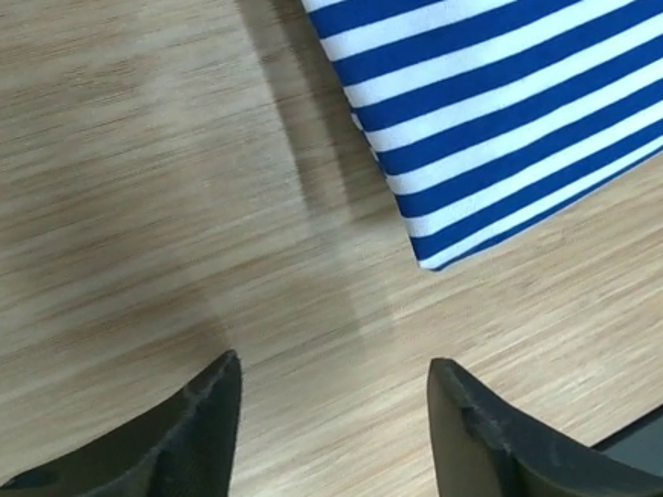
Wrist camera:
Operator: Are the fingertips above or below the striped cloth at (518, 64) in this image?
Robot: below
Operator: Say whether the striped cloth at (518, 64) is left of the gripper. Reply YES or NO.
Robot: NO
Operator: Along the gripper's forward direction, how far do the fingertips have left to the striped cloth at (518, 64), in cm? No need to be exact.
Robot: 4 centimetres
